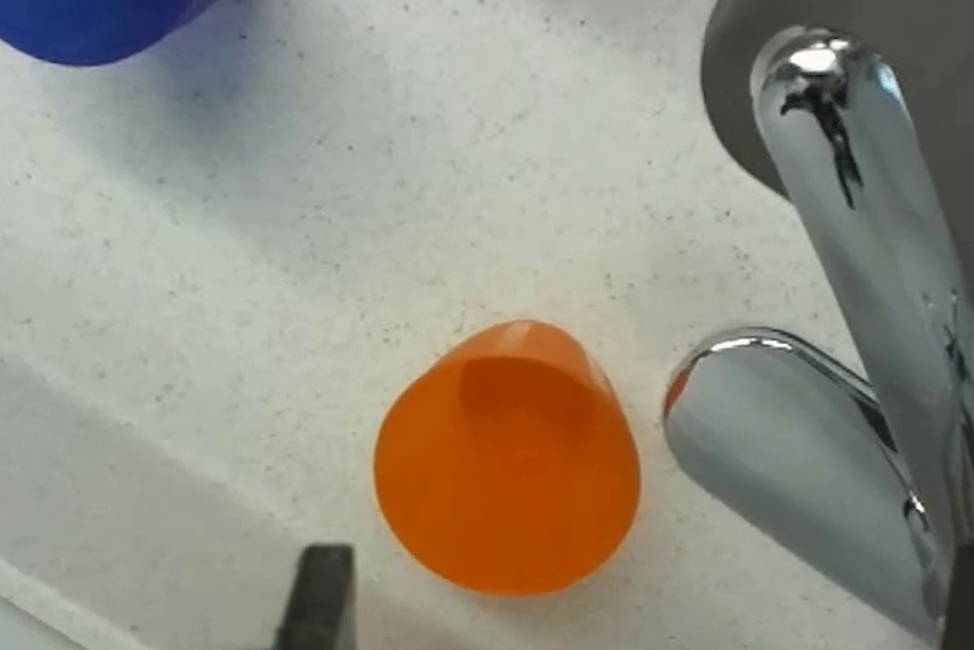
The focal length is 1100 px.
Which one is more distant from the lens: the orange cup or the spout?
A. the spout
B. the orange cup
=> B
In the real world, how wide is the orange cup?
A. 8 cm
B. 5 cm
=> A
